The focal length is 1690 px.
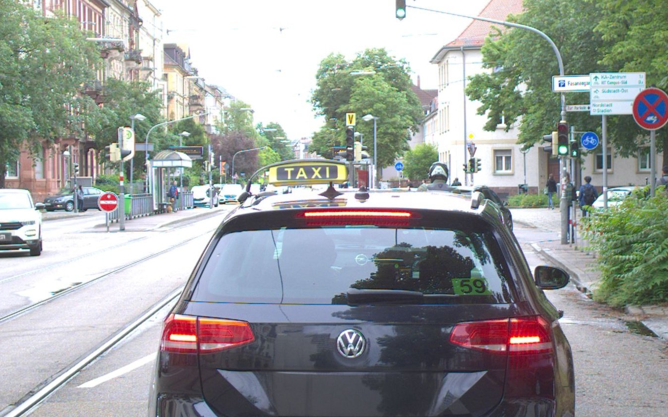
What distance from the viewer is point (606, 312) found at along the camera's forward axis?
2100cm

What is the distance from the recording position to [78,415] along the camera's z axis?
11229 mm

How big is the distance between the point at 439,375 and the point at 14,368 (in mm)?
8432

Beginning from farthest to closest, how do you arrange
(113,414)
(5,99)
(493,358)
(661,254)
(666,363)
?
(5,99) → (661,254) → (666,363) → (113,414) → (493,358)

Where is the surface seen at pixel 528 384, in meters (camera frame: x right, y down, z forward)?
(0.74, 0.66, 6.41)

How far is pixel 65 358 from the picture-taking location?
585 inches

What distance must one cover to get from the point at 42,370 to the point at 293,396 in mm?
7931

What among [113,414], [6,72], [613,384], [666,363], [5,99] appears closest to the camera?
[113,414]

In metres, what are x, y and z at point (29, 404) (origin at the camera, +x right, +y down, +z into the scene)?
(-2.12, 1.36, 11.89)

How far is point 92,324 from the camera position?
60.3ft

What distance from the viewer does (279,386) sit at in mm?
6300

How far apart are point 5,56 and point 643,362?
62077 mm

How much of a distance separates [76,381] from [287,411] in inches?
292

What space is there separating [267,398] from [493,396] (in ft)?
2.79

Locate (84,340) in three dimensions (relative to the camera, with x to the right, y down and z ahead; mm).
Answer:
(-2428, 1282, 16593)

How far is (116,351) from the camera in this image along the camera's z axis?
15.7 meters

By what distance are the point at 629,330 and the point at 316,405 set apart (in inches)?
511

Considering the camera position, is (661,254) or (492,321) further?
(661,254)

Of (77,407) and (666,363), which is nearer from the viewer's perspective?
(77,407)

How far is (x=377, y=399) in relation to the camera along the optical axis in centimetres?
634

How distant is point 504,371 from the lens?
6.30 m

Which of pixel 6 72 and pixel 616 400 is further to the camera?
pixel 6 72

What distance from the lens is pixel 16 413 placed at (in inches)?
449
